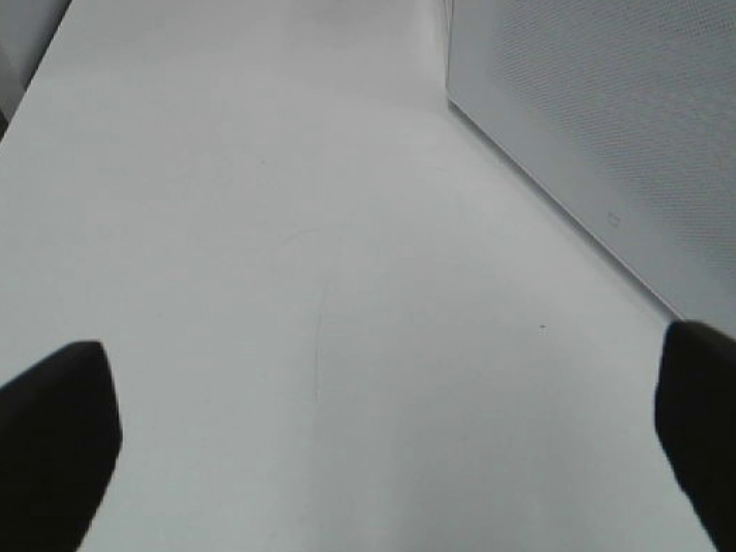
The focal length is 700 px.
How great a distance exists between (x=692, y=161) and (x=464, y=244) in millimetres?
158

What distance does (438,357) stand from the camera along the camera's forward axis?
414mm

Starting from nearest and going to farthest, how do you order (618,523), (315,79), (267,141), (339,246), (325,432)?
(618,523) → (325,432) → (339,246) → (267,141) → (315,79)

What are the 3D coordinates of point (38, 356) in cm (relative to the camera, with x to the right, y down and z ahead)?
(-19.3, 4.7, 42.3)

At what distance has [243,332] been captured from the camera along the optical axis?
42.9 centimetres

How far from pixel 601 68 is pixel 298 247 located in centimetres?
21.8

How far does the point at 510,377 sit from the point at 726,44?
20.6 cm

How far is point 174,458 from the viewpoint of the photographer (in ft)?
1.259

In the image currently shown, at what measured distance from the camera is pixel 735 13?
0.290 m

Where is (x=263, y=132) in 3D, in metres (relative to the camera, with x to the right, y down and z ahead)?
(-0.081, -0.111, 0.535)

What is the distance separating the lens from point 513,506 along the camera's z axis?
0.363 metres

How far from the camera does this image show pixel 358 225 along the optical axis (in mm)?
477

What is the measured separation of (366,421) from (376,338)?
0.176 feet

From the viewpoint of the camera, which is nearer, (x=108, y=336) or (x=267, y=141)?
(x=108, y=336)

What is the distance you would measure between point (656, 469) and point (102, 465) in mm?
327

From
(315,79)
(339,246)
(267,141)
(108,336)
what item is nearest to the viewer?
(108,336)

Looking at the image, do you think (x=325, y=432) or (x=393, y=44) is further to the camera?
(x=393, y=44)

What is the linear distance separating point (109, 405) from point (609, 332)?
355 millimetres

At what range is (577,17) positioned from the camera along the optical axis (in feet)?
1.231

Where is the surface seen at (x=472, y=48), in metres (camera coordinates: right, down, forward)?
(0.073, -0.160, 0.482)

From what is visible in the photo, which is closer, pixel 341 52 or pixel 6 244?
pixel 6 244

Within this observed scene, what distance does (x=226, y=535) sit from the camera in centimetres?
35.9

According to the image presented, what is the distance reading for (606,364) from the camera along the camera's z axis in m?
0.408
